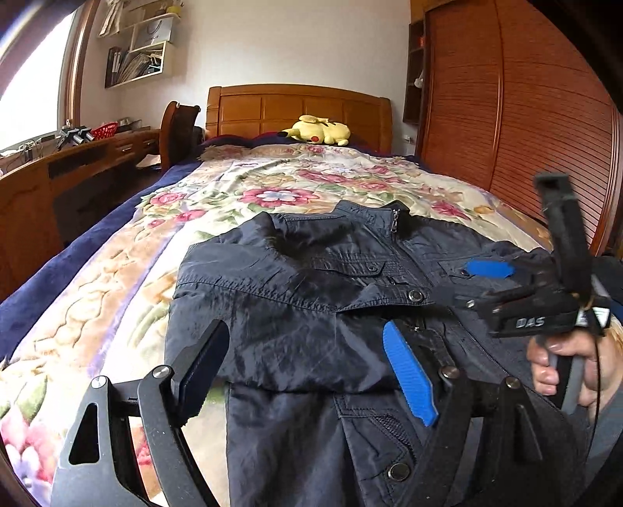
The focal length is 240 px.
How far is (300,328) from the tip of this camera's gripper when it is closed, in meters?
0.079

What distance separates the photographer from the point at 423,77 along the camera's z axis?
116.0cm

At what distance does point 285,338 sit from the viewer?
193 millimetres

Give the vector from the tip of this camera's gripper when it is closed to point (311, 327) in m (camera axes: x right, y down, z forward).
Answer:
(0.006, 0.024, 0.079)

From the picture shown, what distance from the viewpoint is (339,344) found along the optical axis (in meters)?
0.197

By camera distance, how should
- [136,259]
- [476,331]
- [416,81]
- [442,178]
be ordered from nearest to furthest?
[476,331] < [136,259] < [442,178] < [416,81]

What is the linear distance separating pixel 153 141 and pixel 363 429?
1.920 metres

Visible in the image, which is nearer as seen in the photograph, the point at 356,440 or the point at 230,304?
the point at 356,440

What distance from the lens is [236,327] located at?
0.192 m

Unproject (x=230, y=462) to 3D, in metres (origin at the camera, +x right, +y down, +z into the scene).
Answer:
(-0.046, 0.122, 0.103)

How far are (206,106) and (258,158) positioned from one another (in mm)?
859

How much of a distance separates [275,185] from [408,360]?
2.246 feet

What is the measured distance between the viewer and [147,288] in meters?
0.264

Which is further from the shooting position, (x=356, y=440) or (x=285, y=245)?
(x=285, y=245)

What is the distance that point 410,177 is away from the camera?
1015 mm

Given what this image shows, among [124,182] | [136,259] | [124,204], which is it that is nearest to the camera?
[136,259]

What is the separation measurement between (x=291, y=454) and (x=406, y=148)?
2.207 meters

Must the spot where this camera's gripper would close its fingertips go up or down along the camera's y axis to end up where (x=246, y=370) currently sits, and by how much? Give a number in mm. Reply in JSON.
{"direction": "down", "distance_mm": 47}

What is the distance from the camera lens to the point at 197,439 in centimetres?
12.3

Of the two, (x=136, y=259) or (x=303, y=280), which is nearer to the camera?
(x=303, y=280)

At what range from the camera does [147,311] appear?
0.230 metres

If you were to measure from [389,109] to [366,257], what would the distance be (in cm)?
181.2

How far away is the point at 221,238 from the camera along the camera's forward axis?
1.034 ft

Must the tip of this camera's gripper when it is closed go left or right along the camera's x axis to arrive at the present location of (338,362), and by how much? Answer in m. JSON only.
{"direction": "right", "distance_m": 0.027}

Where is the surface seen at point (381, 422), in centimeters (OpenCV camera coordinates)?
(5.4, 11.6, 13.9)

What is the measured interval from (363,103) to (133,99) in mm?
1869

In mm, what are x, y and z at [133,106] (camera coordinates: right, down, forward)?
(-1395, -1264, 1260)
